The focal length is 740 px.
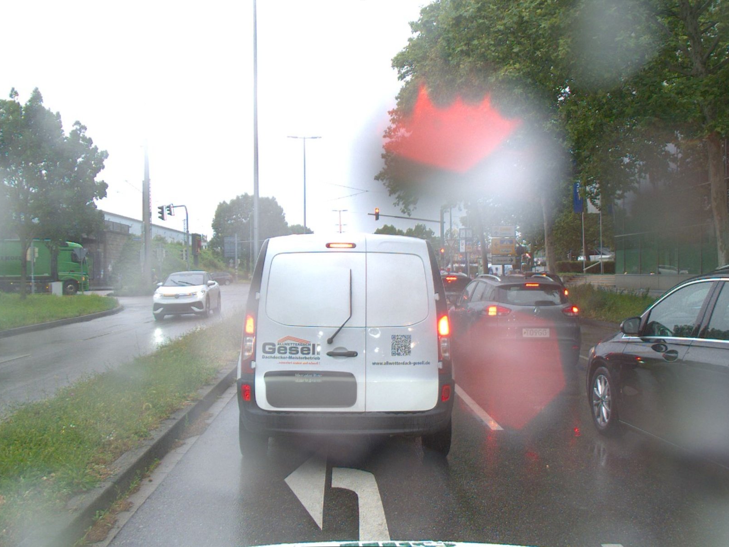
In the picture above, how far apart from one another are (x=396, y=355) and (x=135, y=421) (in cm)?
230

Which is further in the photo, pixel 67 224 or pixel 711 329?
pixel 67 224

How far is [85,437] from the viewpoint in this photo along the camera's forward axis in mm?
5586

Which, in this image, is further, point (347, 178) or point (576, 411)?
point (576, 411)

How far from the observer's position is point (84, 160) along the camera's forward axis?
32422 mm

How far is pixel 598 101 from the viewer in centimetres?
2195

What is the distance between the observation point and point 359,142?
18.4ft

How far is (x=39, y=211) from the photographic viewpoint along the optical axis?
30348mm

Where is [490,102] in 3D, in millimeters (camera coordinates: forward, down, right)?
(17792, -3945, 3039)

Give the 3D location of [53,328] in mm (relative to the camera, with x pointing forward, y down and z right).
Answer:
(22951, 1639, -9743)

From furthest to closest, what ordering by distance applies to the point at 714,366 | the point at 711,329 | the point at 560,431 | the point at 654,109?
the point at 654,109 → the point at 560,431 → the point at 711,329 → the point at 714,366

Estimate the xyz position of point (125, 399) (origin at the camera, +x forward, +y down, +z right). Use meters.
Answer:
(6.97, 1.14, -2.26)

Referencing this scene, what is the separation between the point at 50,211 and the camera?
99.0 ft

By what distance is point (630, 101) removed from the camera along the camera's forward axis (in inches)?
815

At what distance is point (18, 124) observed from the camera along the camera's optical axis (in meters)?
30.3

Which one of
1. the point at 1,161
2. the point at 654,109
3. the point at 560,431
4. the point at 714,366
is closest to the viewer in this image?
the point at 714,366

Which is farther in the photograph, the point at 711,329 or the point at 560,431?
the point at 560,431

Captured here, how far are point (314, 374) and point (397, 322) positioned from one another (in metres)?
0.73

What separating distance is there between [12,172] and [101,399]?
90.9 ft

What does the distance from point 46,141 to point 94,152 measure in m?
2.00

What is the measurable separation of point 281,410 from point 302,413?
155 mm

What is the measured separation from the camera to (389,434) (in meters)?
5.52

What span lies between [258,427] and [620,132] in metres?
21.6
